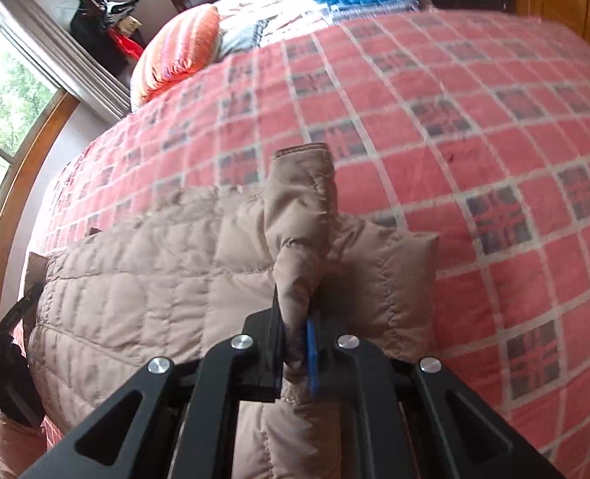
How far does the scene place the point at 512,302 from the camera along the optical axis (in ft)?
0.397

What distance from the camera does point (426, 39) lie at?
0.775 ft

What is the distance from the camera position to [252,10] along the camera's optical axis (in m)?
1.264

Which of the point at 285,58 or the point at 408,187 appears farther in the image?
the point at 285,58

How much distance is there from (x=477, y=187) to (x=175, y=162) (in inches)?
12.41

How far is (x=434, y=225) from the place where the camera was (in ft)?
0.522

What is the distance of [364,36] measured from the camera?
271mm

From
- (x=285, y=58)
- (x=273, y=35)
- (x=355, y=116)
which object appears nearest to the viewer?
(x=355, y=116)

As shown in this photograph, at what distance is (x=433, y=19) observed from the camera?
0.248m

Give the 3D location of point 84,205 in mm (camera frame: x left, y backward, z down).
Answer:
(400, -385, -60)

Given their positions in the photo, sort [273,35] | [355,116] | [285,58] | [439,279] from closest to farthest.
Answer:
[439,279] < [355,116] < [285,58] < [273,35]

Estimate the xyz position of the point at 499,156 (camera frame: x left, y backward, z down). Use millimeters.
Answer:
(-159, -155, -63)

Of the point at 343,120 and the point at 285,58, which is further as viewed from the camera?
the point at 285,58

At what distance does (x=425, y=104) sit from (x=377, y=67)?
3.30 inches

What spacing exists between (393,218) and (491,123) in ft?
0.444

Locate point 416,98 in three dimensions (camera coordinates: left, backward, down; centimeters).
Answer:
(-11.3, -20.3, -13.0)

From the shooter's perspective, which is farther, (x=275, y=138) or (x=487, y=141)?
(x=275, y=138)

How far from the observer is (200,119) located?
0.310 m

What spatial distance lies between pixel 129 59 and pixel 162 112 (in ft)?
6.428

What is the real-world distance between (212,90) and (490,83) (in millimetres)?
364

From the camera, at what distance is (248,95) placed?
0.294m

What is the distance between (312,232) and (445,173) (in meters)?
0.132

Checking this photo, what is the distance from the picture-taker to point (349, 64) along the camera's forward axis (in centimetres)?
25.6
